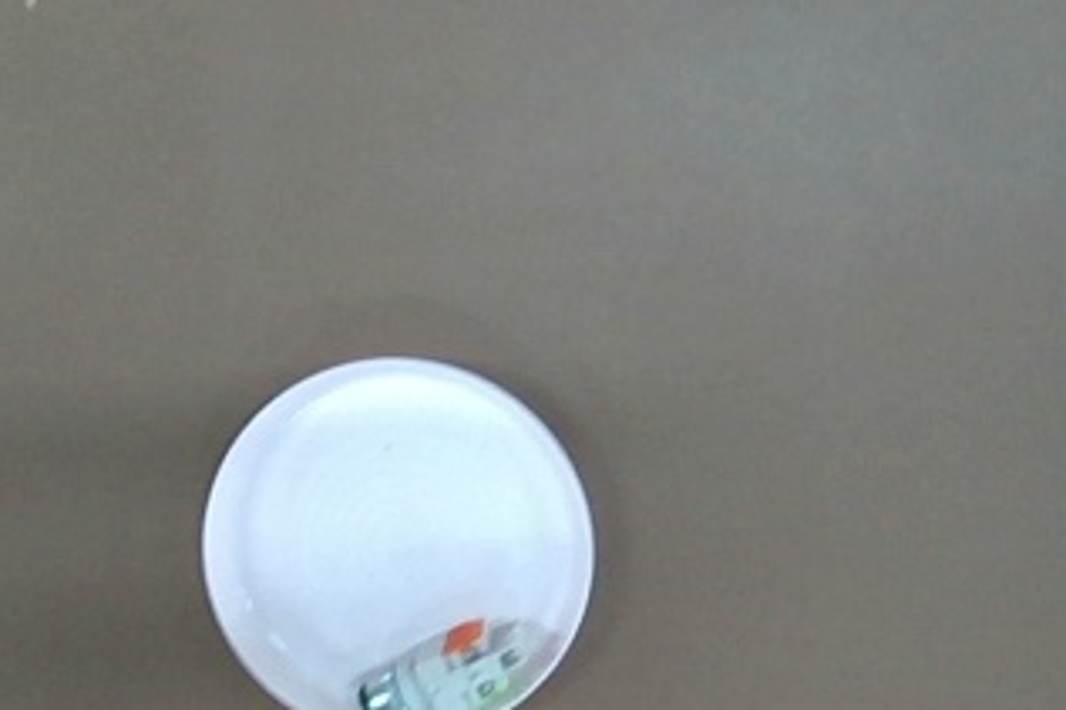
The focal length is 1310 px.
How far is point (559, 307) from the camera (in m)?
0.61
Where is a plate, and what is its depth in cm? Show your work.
Location: (398, 543)
Edge pixels: (260, 412), (536, 688)
Apparent span = sqrt((536 - 260)**2 + (688 - 412)**2) = 390 px
Actual span ~ 18.4 cm
Distance from the camera = focal length * actual span / apparent span = 1310 * 18.4 / 390 = 61.8 cm
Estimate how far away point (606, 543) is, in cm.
62.7
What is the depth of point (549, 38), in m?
0.59
